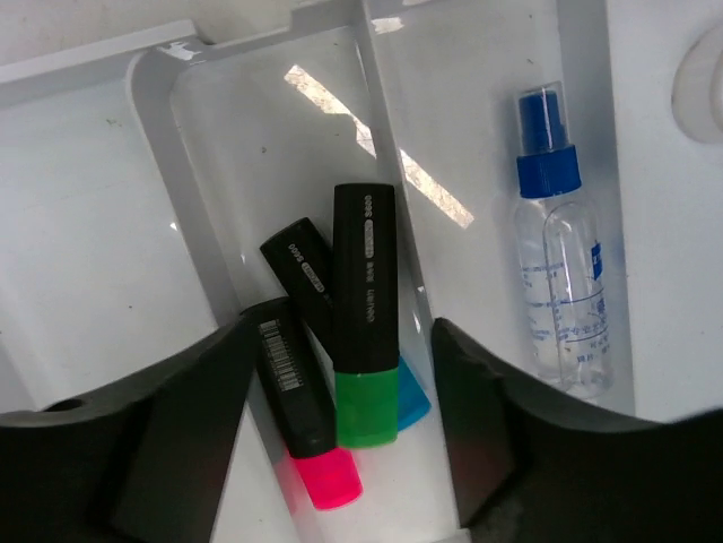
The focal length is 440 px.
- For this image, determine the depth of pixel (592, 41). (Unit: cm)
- 15.9 cm
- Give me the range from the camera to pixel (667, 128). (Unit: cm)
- 19.0 cm
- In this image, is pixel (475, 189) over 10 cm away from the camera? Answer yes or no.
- yes
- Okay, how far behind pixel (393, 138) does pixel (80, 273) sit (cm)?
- 3.3 cm
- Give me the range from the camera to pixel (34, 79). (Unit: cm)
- 13.6 cm
